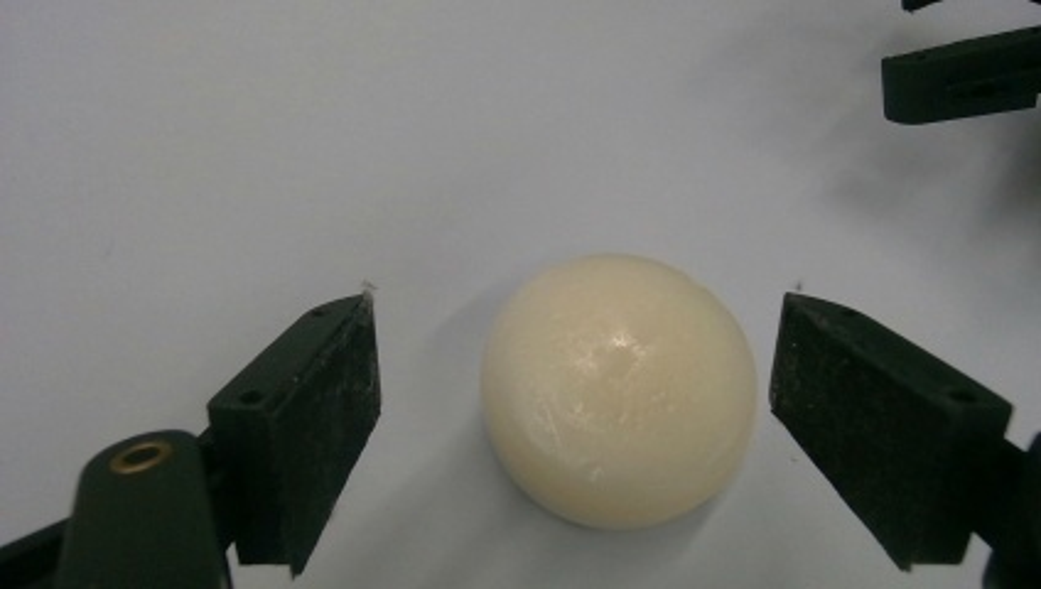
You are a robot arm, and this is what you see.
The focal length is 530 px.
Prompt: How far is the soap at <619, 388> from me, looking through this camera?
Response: Roughly 11.5 centimeters.

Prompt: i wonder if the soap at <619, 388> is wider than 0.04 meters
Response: Yes.

